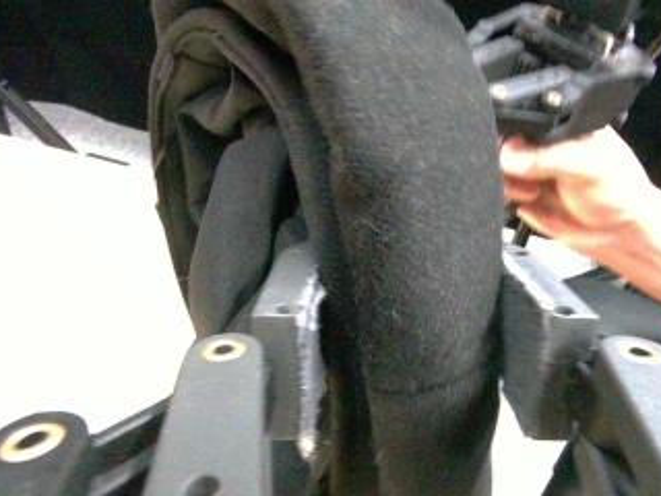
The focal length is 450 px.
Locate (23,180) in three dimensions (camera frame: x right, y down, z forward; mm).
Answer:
(-280, -61, 430)

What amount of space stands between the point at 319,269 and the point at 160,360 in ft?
0.87

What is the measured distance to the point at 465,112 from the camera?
85 millimetres

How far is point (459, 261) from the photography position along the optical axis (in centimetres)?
7.6

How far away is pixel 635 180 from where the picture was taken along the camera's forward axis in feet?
0.71

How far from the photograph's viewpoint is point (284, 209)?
121mm

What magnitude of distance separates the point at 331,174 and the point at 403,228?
0.052 feet

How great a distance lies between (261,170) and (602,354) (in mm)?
86

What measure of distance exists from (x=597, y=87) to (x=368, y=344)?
157 mm

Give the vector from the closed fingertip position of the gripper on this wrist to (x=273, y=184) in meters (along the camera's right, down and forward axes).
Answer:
(-0.032, -0.024, 0.004)

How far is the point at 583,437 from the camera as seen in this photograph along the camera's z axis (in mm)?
66

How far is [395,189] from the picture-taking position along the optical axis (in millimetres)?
71

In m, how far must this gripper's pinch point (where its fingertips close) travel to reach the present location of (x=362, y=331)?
0.04

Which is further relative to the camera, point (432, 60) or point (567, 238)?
point (567, 238)

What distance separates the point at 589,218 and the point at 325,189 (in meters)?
0.20

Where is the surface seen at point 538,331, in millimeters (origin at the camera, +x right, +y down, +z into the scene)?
(34, 14, 71)

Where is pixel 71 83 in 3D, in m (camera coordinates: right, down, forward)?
(-0.942, -0.599, 1.700)

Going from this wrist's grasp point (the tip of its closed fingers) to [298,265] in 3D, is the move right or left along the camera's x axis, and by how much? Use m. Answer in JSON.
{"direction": "left", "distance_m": 0.025}

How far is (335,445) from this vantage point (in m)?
0.10

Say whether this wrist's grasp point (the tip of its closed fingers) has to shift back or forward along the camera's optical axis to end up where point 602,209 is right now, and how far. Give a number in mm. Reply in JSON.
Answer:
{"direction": "forward", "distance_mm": 110}

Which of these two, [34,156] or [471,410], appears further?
[34,156]

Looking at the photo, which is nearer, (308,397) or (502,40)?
(308,397)

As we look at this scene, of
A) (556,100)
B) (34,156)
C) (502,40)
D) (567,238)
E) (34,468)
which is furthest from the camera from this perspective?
(34,156)

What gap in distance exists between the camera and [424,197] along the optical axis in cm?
7.2

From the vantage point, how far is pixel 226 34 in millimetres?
94

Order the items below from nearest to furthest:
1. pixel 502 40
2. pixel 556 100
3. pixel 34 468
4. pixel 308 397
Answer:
pixel 34 468 < pixel 308 397 < pixel 556 100 < pixel 502 40
